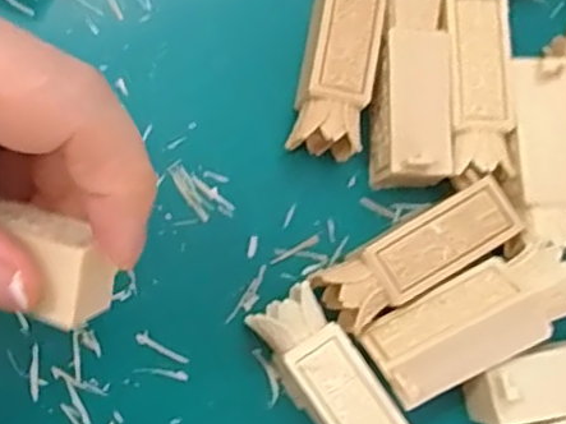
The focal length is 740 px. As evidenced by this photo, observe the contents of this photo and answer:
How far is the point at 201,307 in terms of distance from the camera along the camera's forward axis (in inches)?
9.43

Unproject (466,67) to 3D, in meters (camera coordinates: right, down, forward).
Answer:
(0.056, -0.046, 0.253)

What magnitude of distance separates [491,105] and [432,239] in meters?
0.047

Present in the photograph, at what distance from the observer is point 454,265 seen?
240 millimetres

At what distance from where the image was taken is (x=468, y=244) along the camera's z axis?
9.53 inches

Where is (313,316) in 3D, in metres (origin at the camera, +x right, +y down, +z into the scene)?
(0.008, 0.031, 0.229)

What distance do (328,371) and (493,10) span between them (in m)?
0.127

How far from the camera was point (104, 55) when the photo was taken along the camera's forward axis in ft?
0.806

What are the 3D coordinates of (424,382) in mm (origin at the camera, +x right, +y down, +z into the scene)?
(39, 50, 230)

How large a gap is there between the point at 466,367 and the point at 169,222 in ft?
0.323

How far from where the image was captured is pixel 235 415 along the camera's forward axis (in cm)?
23.5

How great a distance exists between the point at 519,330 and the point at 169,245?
0.105 meters

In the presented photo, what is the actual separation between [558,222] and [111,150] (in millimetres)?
159

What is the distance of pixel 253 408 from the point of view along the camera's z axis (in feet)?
0.777

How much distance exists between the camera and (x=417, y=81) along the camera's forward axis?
0.819 feet

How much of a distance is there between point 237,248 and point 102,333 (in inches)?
2.05

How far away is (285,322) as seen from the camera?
8.88 inches

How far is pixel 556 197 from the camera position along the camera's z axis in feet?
0.824
